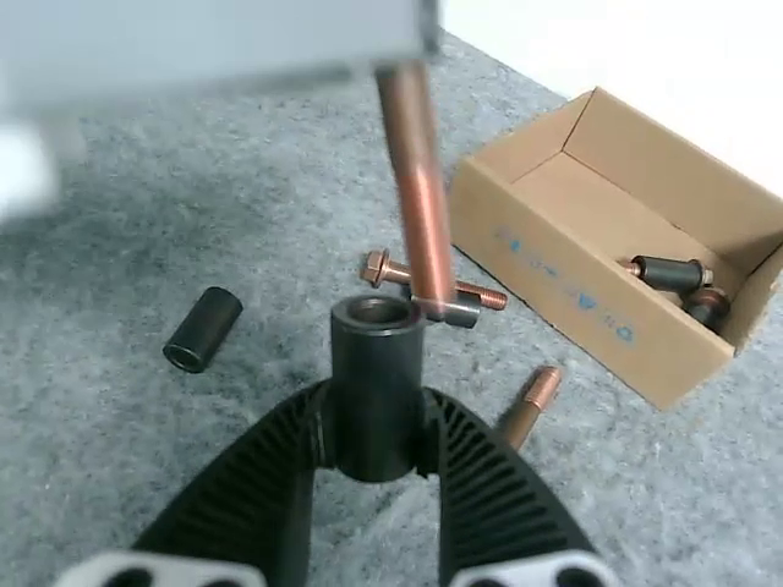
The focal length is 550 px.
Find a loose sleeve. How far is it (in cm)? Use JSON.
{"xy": [203, 329], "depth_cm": 22.5}
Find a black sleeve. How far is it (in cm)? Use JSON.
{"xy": [373, 383], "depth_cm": 10.8}
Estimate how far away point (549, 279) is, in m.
0.270
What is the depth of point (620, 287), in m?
0.246
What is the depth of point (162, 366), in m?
0.223
